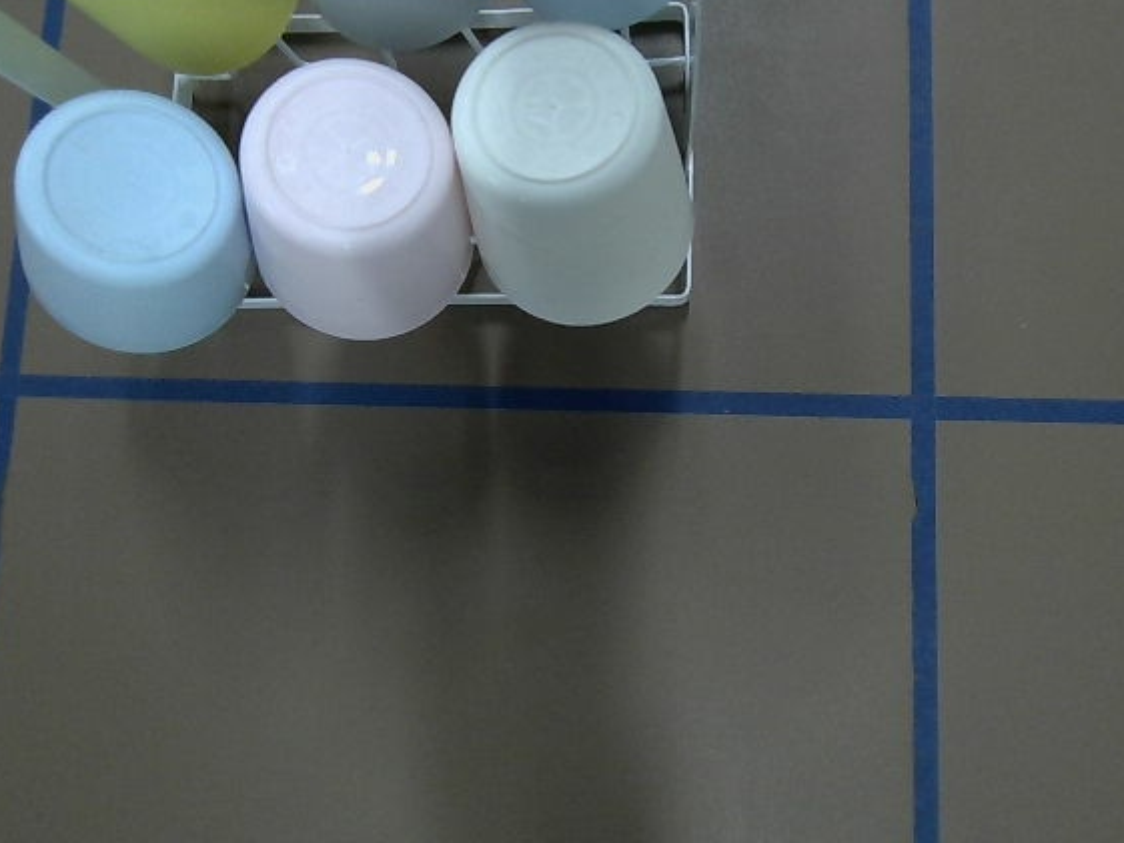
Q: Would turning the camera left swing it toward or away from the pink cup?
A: toward
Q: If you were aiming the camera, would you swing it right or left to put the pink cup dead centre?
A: left
